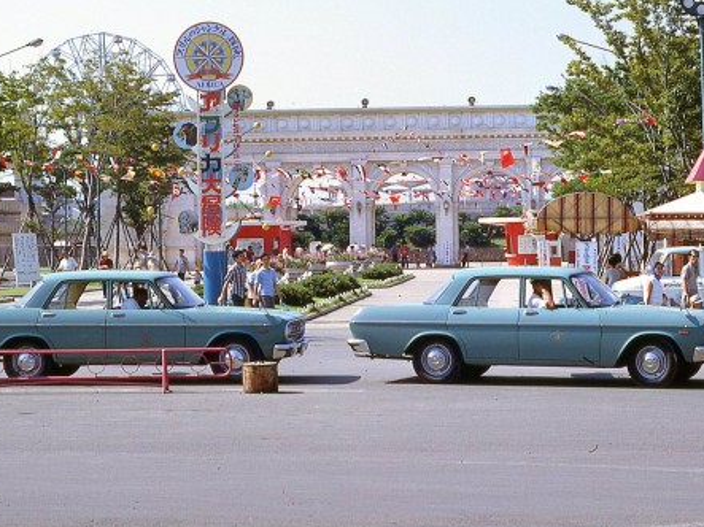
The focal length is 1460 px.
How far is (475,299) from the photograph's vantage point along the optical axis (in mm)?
17911

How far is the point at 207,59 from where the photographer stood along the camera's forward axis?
3126 cm

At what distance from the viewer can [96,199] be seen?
6120cm

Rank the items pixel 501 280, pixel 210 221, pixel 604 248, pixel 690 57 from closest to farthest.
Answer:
pixel 501 280
pixel 210 221
pixel 690 57
pixel 604 248

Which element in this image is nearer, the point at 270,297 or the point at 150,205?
the point at 270,297

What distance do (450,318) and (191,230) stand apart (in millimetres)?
61059

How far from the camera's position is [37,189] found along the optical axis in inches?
2598

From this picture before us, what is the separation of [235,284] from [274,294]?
4.16 feet

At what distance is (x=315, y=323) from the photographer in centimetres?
3344

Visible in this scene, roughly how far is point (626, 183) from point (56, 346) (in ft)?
88.5

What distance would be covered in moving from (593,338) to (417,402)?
8.59 feet

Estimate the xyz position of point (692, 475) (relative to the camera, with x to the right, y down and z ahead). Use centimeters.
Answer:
(248, 155, 1063)

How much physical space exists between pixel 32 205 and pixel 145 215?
29.5ft

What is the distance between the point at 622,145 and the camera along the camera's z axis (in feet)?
137

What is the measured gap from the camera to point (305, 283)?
4010 cm

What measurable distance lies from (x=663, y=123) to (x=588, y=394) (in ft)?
79.0

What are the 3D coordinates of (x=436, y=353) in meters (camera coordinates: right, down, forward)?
(1.04, 1.11, 18.03)

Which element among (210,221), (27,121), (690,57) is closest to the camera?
(210,221)

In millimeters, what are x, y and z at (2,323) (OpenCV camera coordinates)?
(-4440, 757, 18694)

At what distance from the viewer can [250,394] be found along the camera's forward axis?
1706 cm

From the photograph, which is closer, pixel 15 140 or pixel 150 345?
pixel 150 345

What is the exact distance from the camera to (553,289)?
17610 mm
